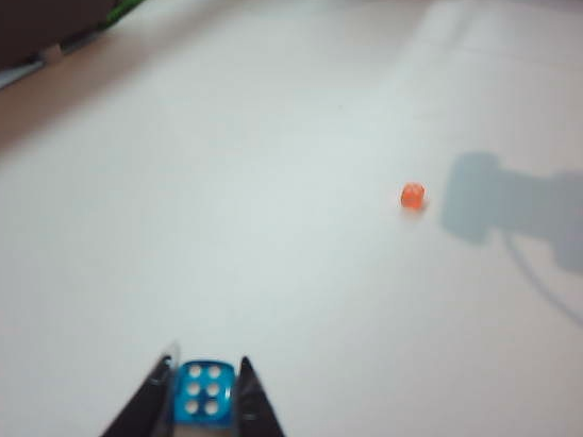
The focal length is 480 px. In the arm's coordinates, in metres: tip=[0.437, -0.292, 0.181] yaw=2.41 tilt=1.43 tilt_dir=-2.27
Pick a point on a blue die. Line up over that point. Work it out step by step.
Blue die: pixel (201, 400)
Going straight down, the gripper lands at: (206, 380)
Gap right in the picture ≈ -0.001 m
Gap up in the picture ≈ -0.002 m
Picture right, in the arm's axes = (cos(yaw), sin(yaw)) = (cos(2.41), sin(2.41)) = (-0.744, 0.668)
Picture up, in the arm's axes = (-sin(yaw), cos(yaw)) = (-0.668, -0.744)
Move = gap right × picture right + gap up × picture up = -0.001 × (-0.744, 0.668) + (-0.002) × (-0.668, -0.744) = (0.002, 0.001) m
New position = tip + move = (0.437, -0.292) + (0.002, 0.001) = (0.439, -0.291) m
Length of the move = √(0.002² + 0.001²) = 0.002 m
Lined up already (within 0.02 m)? 0.002 < 0.02, so yes
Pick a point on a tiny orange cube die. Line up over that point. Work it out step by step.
Tiny orange cube die: pixel (414, 191)
Going straight down, the gripper lands at: (206, 380)
Gap right in the picture ≈ 0.089 m
Gap up in the picture ≈ 0.186 m
Picture right, in the arm's axes = (cos(yaw), sin(yaw)) = (cos(2.41), sin(2.41)) = (-0.744, 0.668)
Picture up, in the arm's axes = (-sin(yaw), cos(yaw)) = (-0.668, -0.744)
Move = gap right × picture right + gap up × picture up = 0.089 × (-0.744, 0.668) + 0.186 × (-0.668, -0.744) = (-0.190, -0.079) m
New position = tip + move = (0.437, -0.292) + (-0.190, -0.079) = (0.247, -0.371) m
Length of the move = √((-0.190)² + (-0.079)²) = 0.206 m
Lined up already (within 0.02 m)? 0.206 ≥ 0.02, so no
